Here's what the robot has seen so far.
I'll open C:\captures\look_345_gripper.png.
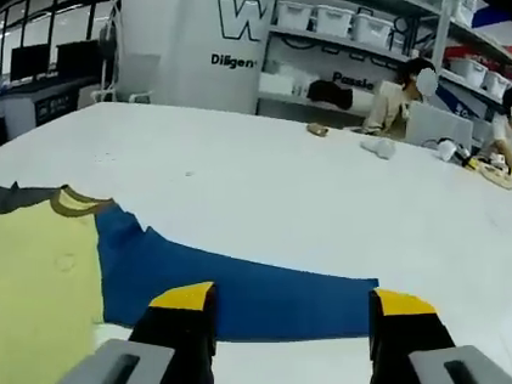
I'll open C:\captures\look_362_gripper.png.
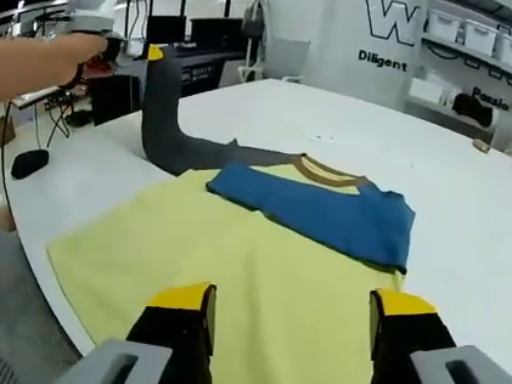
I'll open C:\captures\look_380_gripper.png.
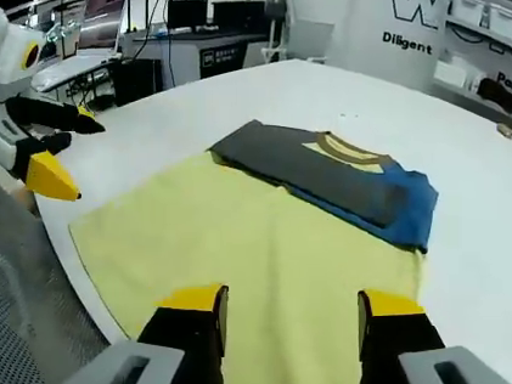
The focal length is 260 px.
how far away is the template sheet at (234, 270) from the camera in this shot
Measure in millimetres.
The camera is 238 mm from the template sheet at (234, 270).
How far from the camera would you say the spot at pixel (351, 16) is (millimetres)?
It's about 2059 mm away.
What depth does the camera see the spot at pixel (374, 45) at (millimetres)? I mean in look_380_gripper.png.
Close to 2099 mm.
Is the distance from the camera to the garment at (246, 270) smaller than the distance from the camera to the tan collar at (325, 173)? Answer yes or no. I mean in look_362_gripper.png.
yes
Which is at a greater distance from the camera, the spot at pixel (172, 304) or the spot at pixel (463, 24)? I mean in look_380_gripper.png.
The spot at pixel (463, 24), it's more distant.
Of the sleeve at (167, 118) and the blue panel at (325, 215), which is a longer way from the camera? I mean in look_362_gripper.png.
Looks like the sleeve.
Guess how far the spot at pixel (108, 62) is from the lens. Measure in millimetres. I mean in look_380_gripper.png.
538 mm from the camera.
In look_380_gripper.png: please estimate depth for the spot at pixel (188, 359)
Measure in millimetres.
That's 61 mm.
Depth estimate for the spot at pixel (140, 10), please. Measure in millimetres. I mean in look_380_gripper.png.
Roughly 4319 mm.
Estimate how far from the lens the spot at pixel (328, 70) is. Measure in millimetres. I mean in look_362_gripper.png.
2449 mm, roughly.
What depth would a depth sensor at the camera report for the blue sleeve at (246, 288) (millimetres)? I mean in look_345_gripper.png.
Looks like 276 mm.
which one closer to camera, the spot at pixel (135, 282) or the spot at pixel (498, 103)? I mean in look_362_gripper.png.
The spot at pixel (135, 282) is closer to the camera.
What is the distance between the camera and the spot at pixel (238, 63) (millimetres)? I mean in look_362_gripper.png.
About 2386 mm from the camera.
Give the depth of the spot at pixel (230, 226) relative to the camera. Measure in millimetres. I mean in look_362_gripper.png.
Around 312 mm.
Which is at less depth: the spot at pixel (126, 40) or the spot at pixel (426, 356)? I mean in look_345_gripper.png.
The spot at pixel (426, 356) is in front.
